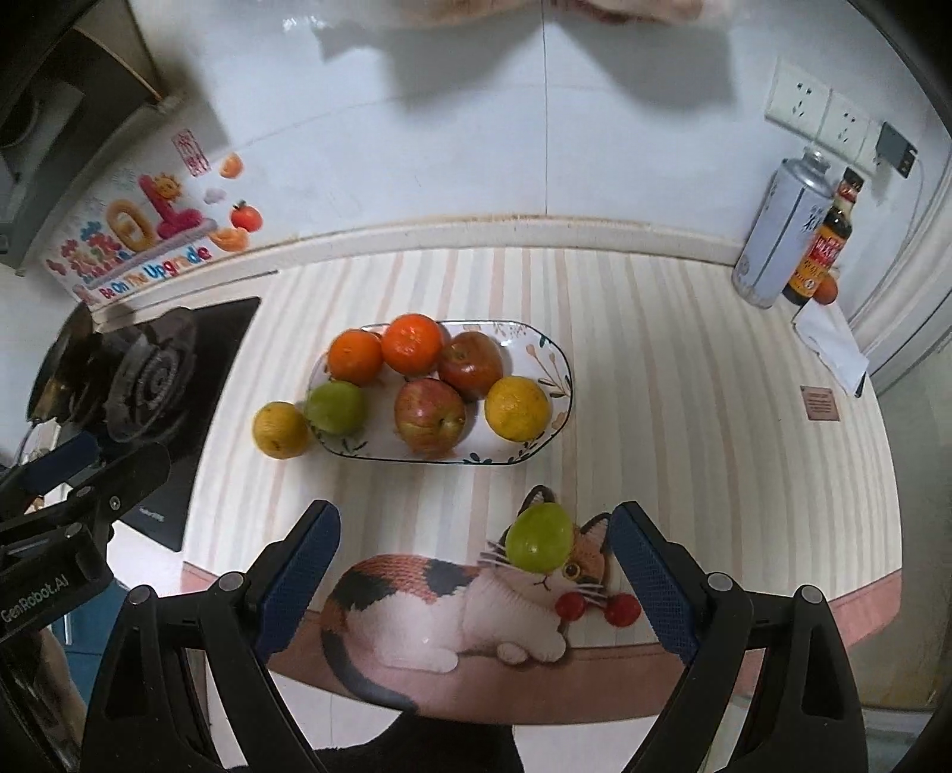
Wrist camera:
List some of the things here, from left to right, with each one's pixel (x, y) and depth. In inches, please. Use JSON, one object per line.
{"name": "yellow orange fruit", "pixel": [280, 431], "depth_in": 13.1}
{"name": "green fruit", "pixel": [334, 408], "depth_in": 13.0}
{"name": "red apple", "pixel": [430, 415], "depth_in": 11.9}
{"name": "red apple", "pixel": [471, 363], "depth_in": 12.9}
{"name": "yellow orange fruit", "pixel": [516, 408], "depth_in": 12.1}
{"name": "white oval plate", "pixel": [527, 352], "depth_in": 15.0}
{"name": "green fruit", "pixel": [540, 540], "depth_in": 10.6}
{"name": "red apple", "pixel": [570, 606], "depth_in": 10.6}
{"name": "red apple", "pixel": [622, 610], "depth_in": 10.7}

